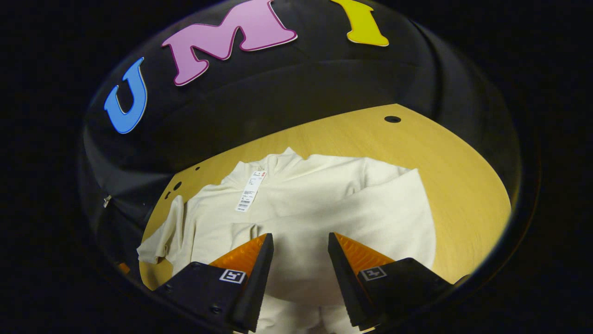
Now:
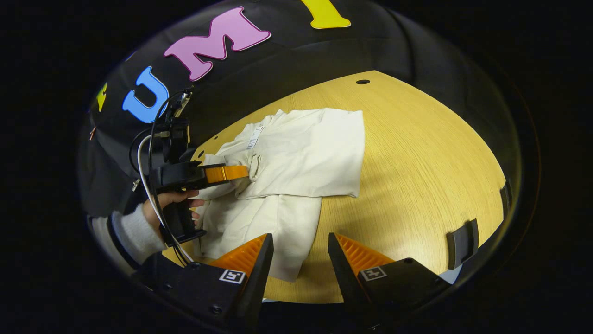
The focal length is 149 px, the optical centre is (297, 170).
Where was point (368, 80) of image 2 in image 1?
[398, 118]
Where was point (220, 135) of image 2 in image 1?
[202, 167]
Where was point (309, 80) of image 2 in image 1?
[326, 110]
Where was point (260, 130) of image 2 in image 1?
[260, 178]
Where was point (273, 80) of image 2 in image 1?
[282, 102]
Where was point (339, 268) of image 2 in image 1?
on the gripper
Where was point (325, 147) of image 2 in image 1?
[384, 234]
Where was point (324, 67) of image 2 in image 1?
[347, 94]
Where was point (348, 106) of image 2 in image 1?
[389, 156]
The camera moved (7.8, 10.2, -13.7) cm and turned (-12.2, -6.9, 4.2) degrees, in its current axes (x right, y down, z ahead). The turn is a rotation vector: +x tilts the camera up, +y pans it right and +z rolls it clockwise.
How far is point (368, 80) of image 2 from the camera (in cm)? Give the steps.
Match in image 1: (398, 118)
Lens distortion: too large to triangulate
Estimated depth ≈ 41.8 cm
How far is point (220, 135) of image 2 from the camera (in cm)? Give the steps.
Match in image 1: (202, 167)
Lens distortion: too large to triangulate
Estimated depth ≈ 65.4 cm
